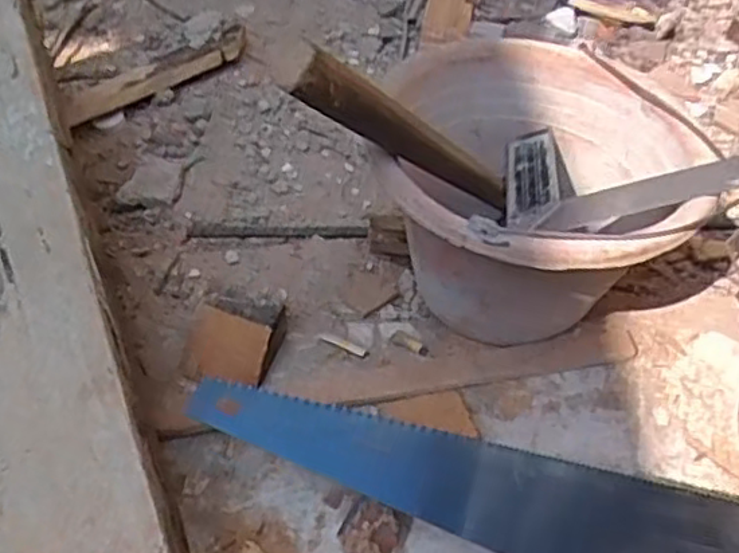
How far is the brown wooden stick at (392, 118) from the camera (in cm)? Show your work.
Edges: (279, 55), (505, 196)
Real size ≈ 18.5 cm
Apparent size = √((505 - 279)² + (196 - 55)²) = 266 px
Focal length ≈ 790 px
Depth = focal length × real size / apparent size = 790 × 18.5 / 266 = 54.9 cm
